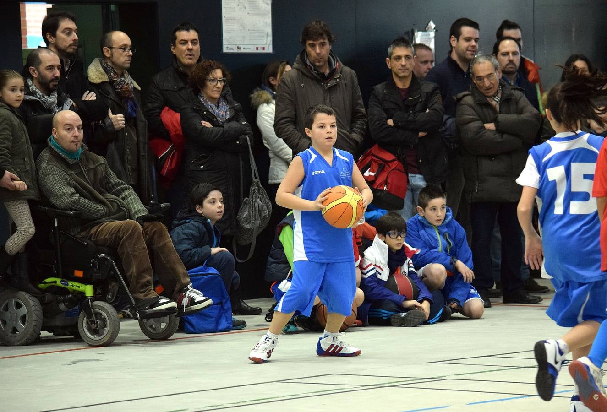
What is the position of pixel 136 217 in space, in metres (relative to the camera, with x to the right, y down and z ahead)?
(-1.34, 0.09, 16.17)

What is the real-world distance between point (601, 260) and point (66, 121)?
7070 millimetres

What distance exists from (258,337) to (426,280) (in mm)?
2252

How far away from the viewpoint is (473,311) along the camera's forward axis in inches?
689

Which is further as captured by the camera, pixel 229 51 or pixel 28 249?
pixel 229 51

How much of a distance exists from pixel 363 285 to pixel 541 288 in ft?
18.0

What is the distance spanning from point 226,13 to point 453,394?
1127 centimetres

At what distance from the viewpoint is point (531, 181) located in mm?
10328

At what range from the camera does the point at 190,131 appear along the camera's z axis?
18516 millimetres

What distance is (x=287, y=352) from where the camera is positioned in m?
13.9

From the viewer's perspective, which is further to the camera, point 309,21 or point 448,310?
point 309,21

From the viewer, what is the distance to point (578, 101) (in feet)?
33.6

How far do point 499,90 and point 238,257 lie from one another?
3320mm

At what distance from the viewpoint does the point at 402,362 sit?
12461 mm

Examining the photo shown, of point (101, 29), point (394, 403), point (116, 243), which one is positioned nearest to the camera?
point (394, 403)

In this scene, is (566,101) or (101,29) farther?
(101,29)

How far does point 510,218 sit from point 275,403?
10080mm

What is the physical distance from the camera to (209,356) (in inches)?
541

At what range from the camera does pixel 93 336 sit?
50.3 ft

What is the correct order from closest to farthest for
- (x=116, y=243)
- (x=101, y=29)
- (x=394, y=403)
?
1. (x=394, y=403)
2. (x=116, y=243)
3. (x=101, y=29)

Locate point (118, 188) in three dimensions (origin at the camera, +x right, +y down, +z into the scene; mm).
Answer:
(-1507, -144, 16422)

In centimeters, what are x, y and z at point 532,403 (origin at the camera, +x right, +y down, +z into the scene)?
(107, 92, 943)

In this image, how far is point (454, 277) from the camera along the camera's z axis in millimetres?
17891
